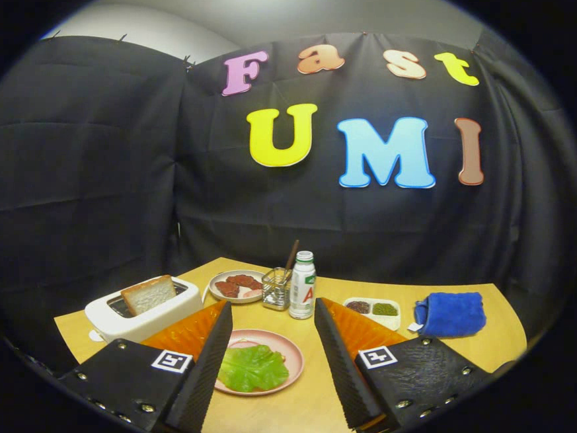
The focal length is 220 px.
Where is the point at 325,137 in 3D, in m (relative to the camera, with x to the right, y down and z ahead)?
(0.151, -0.357, 0.801)

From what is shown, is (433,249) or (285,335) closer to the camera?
(285,335)

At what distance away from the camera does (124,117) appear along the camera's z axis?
73.9 cm

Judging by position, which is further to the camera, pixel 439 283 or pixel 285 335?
pixel 439 283

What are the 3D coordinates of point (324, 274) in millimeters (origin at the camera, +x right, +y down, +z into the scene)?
(144, 261, 825)

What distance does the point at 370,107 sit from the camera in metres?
0.723

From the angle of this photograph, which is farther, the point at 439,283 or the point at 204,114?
the point at 204,114

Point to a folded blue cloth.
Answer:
[451, 314]

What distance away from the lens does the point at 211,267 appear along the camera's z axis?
0.825m

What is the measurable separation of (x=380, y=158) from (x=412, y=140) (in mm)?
163

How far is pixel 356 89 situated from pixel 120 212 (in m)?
1.257

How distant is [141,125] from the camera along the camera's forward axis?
2.785ft

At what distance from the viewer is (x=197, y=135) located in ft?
3.390

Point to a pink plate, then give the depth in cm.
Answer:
(296, 359), 31.8 cm

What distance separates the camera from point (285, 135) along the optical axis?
859mm

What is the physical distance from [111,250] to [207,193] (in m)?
0.601

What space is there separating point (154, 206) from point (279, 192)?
0.694 metres

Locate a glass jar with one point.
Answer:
(275, 289)

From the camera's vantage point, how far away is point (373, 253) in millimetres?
756

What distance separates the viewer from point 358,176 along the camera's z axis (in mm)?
761

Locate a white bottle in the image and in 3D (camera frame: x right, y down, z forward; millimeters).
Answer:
(303,287), at (34, 183, 460)

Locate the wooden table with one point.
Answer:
(301, 406)

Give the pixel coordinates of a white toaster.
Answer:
(121, 322)
